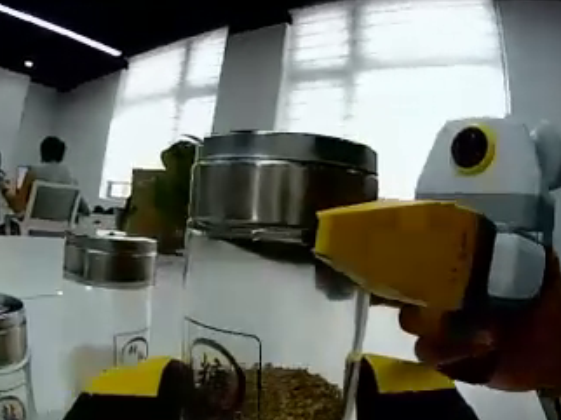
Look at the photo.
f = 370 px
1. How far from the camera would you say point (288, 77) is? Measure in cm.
272.6
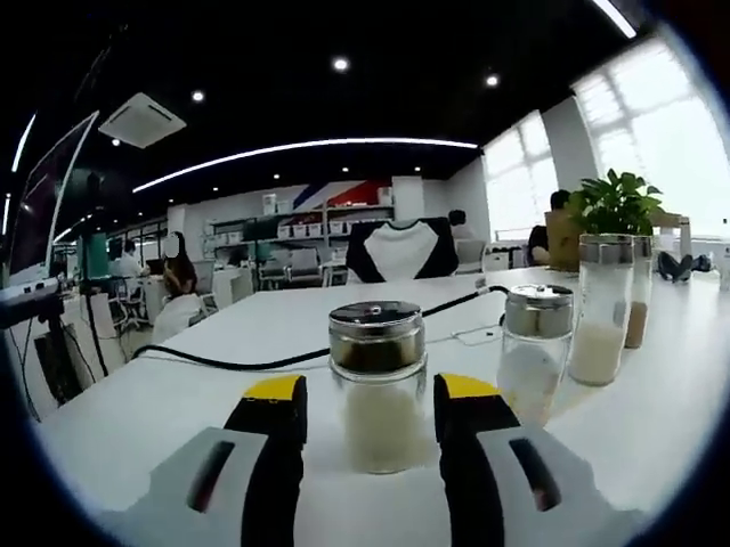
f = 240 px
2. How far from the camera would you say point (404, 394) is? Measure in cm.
9.2
